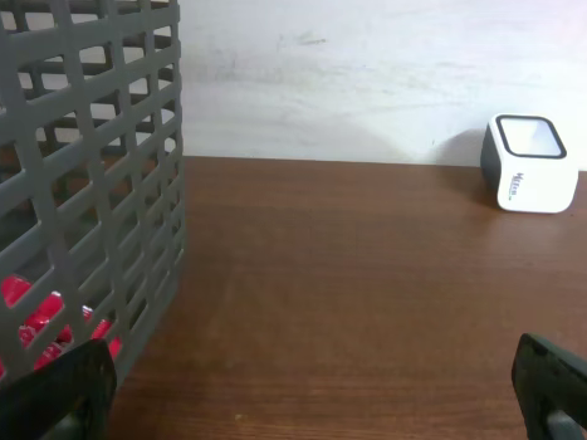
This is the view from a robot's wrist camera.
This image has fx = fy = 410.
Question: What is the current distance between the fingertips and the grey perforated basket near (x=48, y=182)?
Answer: 13.1 centimetres

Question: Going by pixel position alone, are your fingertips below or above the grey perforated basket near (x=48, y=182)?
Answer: below

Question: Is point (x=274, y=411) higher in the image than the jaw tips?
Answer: no

